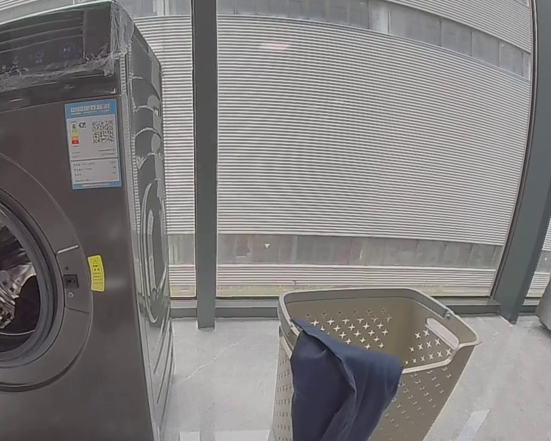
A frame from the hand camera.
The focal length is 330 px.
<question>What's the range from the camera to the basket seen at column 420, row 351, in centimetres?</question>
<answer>74.7 cm</answer>
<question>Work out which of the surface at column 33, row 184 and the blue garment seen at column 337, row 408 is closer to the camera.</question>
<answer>The surface at column 33, row 184</answer>
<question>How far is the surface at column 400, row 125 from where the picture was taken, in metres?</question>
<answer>1.308 m</answer>
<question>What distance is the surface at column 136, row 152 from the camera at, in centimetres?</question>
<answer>44.0 cm</answer>
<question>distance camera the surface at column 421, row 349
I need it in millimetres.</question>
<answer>742 mm</answer>
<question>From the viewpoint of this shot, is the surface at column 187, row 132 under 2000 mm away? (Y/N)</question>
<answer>Y</answer>
